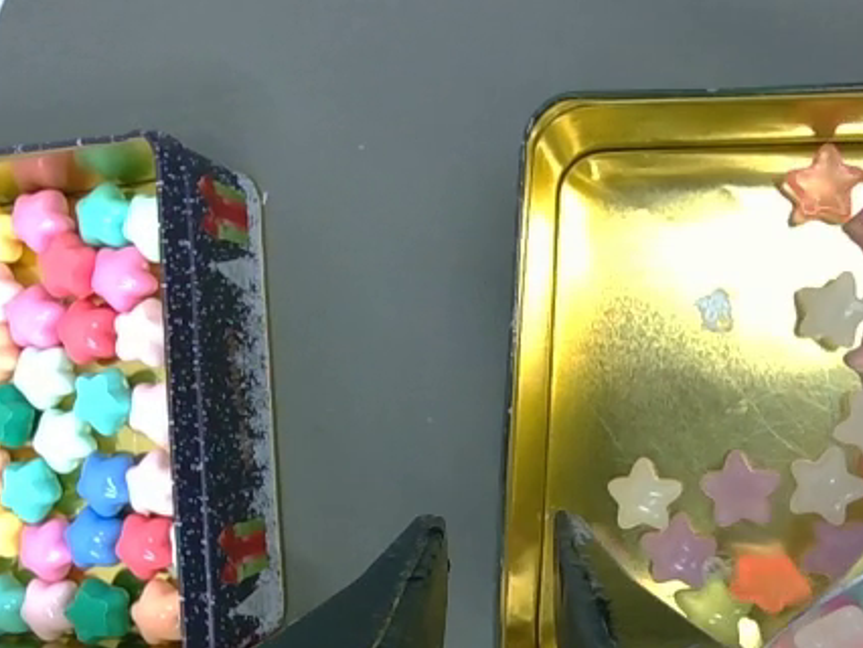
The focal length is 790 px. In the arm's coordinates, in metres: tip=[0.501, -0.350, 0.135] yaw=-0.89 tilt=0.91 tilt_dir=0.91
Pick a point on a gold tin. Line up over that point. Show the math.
Gold tin: pixel (653, 205)
Going straight down, the gripper lands at: (592, 499)
Error right in the image: about 0.019 m
Error up in the image: about 0.089 m
Image right, in the arm's axes = (cos(yaw), sin(yaw)) = (cos(-0.89), sin(-0.89)) = (0.629, -0.777)
Image up, in the arm's axes = (-sin(yaw), cos(yaw)) = (0.777, 0.629)
Move = error right * image right + error up * image up = 0.019 * (0.629, -0.777) + 0.089 * (0.777, 0.629) = (0.081, 0.041) m
Goal = tip + move = (0.501, -0.350) + (0.081, 0.041) = (0.582, -0.309) m
Length of the move = sqrt(0.081^2 + 0.041^2) = 0.091 m
Lined up before moving (within 0.02 m)? 0.091 >= 0.02, so no
